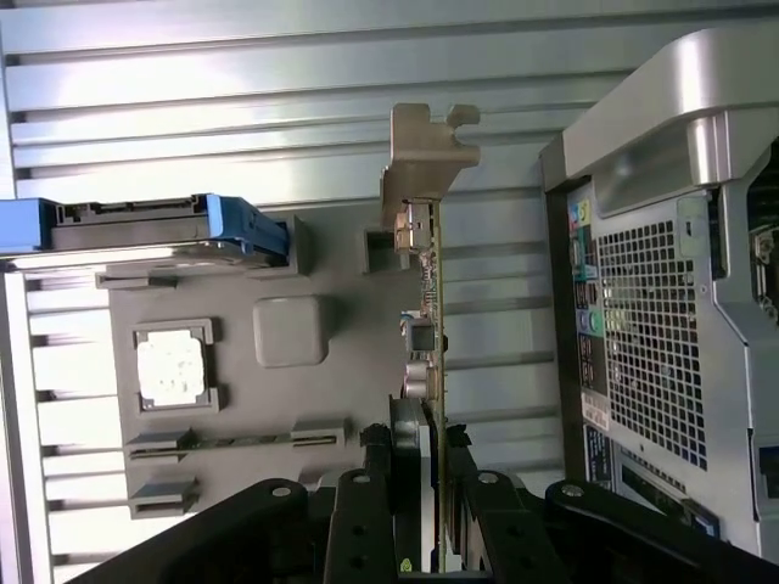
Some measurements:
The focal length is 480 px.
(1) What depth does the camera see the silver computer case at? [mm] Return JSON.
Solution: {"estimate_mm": 202}
